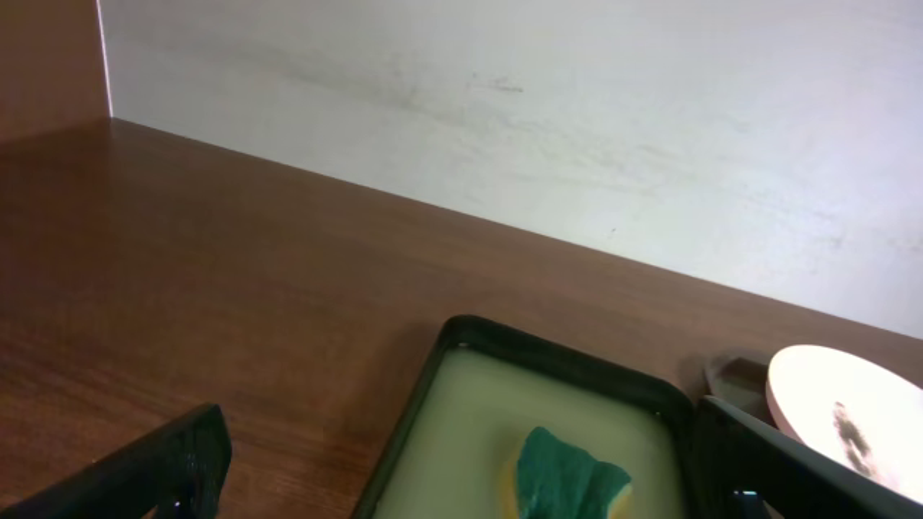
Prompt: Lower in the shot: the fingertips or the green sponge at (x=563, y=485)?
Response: the green sponge at (x=563, y=485)

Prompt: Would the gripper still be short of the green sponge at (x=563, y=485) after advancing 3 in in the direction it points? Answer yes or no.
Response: yes

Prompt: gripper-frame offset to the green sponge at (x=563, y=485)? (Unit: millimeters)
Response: 56 mm right, 152 mm down and 106 mm forward

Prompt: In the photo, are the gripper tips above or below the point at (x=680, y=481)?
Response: above

